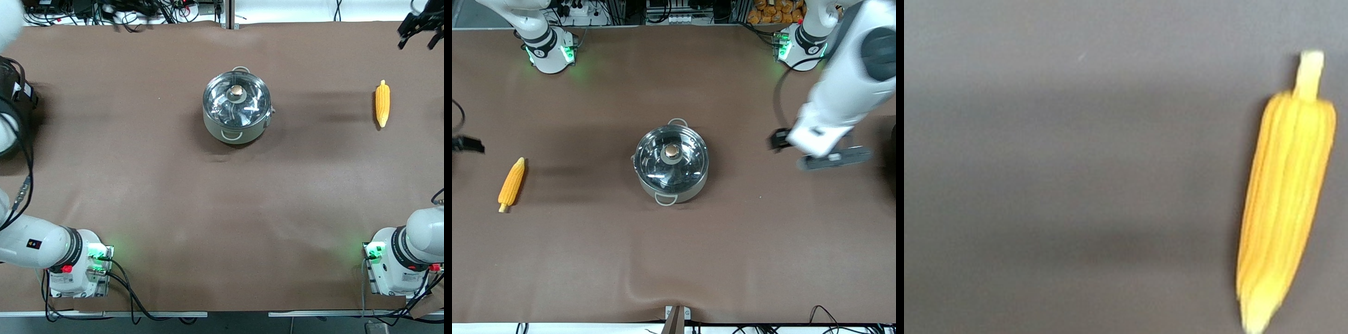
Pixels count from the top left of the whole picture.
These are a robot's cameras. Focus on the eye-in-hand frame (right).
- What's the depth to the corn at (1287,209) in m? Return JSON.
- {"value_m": 0.379}
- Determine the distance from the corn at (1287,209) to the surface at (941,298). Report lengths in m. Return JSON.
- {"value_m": 0.293}
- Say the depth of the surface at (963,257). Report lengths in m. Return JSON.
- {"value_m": 0.482}
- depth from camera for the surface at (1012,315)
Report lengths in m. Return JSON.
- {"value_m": 0.485}
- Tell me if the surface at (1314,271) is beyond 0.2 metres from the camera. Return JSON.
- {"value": true}
